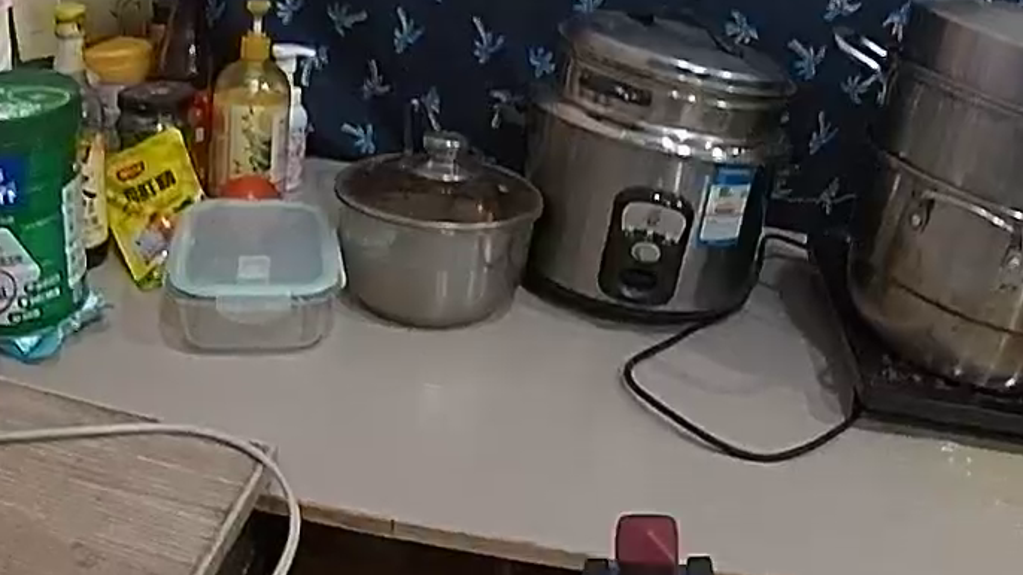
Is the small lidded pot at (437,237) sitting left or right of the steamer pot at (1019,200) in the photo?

left

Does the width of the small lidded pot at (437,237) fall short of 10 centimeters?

no

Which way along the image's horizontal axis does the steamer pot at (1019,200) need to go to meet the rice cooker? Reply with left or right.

left

